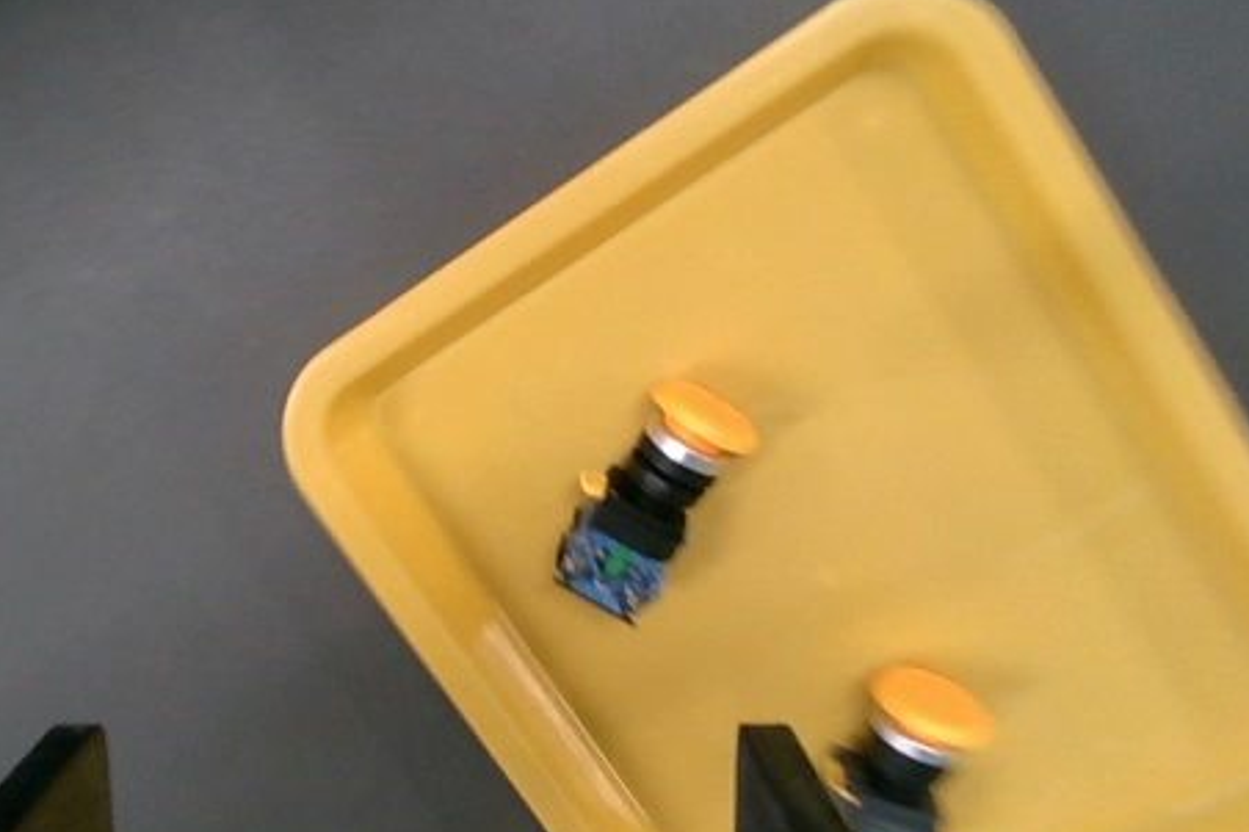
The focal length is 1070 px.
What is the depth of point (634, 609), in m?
0.366
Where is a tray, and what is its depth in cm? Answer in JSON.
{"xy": [410, 465], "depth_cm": 39.5}
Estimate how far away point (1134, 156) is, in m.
0.339
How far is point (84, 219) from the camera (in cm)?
39.6
